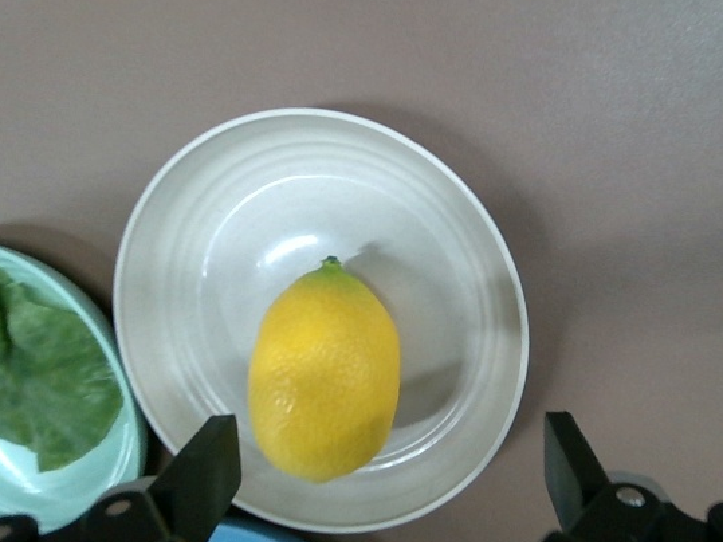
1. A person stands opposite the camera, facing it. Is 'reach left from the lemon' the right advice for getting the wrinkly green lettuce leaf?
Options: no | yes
no
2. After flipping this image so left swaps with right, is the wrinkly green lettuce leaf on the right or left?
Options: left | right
right
